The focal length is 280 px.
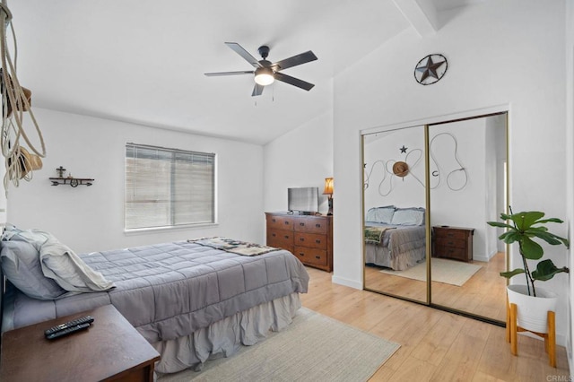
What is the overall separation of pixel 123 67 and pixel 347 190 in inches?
117

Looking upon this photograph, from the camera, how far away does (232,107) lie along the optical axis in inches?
169

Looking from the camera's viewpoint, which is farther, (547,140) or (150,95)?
(150,95)

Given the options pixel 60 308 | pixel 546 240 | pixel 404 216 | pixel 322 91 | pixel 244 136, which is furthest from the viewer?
pixel 244 136

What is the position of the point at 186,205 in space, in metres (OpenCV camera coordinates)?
(-1.78, 0.26, 5.01)

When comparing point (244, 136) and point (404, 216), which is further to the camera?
point (244, 136)

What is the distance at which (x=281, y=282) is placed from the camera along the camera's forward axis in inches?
103

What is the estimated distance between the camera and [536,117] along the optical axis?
96.5 inches

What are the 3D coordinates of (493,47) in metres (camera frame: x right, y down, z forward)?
(1.98, -1.37, 2.69)

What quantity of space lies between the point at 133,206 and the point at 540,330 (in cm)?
488

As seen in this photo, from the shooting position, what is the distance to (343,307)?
3.06 m

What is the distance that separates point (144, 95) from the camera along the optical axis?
11.8 feet

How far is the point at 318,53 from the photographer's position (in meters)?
3.36

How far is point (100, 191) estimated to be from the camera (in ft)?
13.1

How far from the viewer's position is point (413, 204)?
3258 mm

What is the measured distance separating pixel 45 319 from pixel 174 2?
241 cm

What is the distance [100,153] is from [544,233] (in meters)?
5.01

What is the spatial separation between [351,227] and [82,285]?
294 centimetres

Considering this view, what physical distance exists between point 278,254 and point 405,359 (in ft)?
4.33

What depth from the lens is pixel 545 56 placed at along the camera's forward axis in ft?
7.94

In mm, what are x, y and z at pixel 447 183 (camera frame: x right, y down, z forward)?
(1727, -82, 3033)

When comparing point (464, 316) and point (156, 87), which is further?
point (156, 87)

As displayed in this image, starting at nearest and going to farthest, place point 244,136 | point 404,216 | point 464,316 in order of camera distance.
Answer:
point 464,316
point 404,216
point 244,136
